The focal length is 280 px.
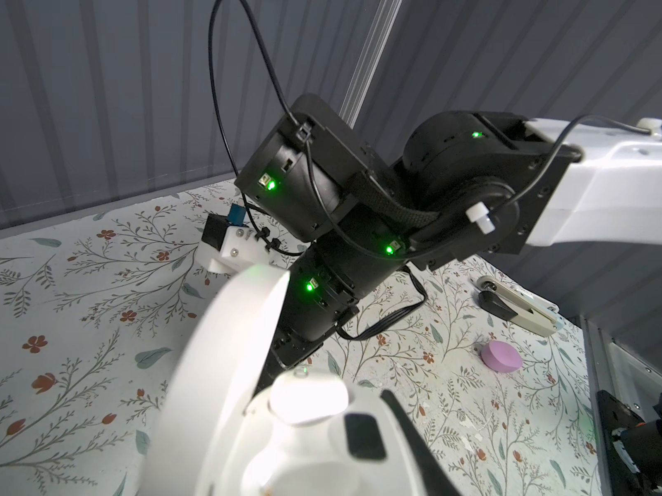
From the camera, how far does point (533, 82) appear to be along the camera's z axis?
1.876 feet

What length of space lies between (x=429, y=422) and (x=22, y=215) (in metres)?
0.57

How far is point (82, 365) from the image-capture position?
252mm

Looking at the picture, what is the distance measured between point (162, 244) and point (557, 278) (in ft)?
2.67

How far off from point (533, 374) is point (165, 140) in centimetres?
69.6

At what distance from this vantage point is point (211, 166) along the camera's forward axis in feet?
1.76

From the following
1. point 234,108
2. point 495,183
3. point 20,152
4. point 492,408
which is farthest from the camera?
point 234,108

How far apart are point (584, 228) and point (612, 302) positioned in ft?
2.16

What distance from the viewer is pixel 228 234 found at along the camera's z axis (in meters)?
0.24

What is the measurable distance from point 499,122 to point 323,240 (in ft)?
0.43

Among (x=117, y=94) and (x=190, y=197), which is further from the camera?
(x=190, y=197)

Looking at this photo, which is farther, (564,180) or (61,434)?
(61,434)

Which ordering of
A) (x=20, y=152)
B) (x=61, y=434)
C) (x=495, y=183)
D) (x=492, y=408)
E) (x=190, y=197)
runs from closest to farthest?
(x=495, y=183) → (x=61, y=434) → (x=20, y=152) → (x=492, y=408) → (x=190, y=197)

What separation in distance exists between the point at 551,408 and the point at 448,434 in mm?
214

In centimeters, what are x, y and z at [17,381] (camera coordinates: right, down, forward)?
(-27.2, 10.8, 22.6)

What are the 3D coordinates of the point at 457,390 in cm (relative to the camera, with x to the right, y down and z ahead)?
(17.4, 18.6, 39.7)

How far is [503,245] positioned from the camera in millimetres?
170

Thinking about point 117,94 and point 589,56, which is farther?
point 589,56

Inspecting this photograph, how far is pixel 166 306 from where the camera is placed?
31.9 centimetres

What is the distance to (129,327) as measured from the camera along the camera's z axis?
0.949 feet

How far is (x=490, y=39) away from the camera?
583 mm

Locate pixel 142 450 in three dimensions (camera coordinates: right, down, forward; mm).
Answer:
(-162, 163, 231)

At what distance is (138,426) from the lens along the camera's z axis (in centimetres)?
23.9
